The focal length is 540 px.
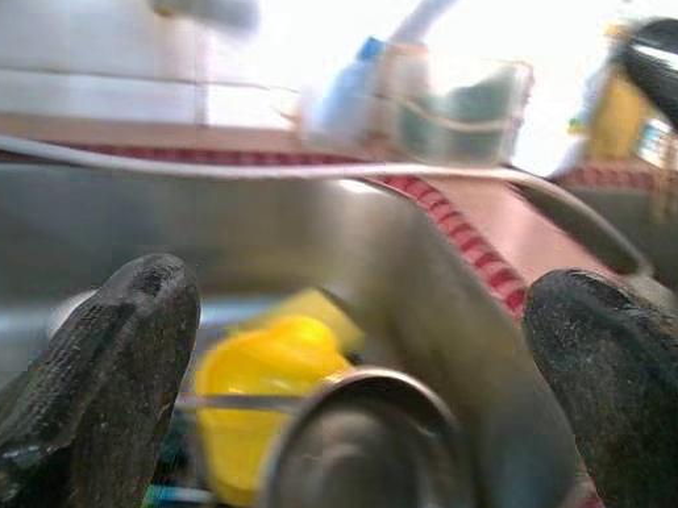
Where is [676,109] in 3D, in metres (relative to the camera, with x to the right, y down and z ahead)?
(0.096, -0.041, 0.151)

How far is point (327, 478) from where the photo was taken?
0.29m

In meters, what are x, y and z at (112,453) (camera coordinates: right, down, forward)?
(-0.029, 0.025, 0.066)

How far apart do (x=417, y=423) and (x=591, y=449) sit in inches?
9.73

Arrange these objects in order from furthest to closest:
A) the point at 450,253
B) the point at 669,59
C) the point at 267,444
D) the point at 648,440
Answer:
the point at 450,253, the point at 267,444, the point at 669,59, the point at 648,440

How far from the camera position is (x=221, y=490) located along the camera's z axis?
286 millimetres

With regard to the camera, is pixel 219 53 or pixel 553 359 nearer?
pixel 553 359

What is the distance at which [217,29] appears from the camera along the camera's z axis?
437mm

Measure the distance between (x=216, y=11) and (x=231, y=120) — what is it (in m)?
0.09

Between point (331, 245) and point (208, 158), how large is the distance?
0.12m

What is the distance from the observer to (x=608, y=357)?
0.08m

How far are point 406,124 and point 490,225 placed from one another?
0.11 m

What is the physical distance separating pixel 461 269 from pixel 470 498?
0.14 m

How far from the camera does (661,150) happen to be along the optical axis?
545mm

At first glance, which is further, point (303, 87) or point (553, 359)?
point (303, 87)

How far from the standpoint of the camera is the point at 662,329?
74 millimetres

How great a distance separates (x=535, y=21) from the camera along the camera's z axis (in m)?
0.44

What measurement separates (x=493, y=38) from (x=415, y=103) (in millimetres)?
154

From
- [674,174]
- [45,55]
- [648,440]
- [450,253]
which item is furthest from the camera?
[674,174]

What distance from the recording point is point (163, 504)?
313mm

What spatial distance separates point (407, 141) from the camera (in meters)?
0.42

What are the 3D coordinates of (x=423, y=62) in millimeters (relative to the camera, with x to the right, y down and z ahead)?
(63, -143, 392)

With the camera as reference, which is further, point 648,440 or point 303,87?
point 303,87
